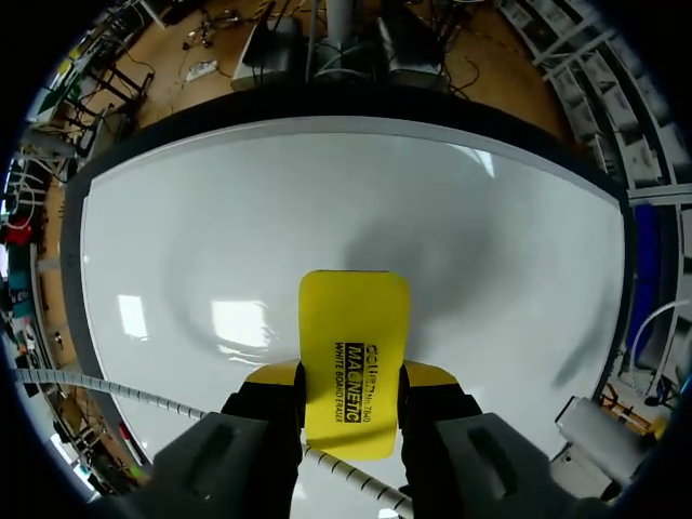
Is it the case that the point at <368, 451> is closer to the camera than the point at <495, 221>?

yes

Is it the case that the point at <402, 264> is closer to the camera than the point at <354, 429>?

no

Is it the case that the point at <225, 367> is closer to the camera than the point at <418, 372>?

no

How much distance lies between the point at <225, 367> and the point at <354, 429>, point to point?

~130 mm

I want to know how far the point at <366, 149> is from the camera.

~154 mm

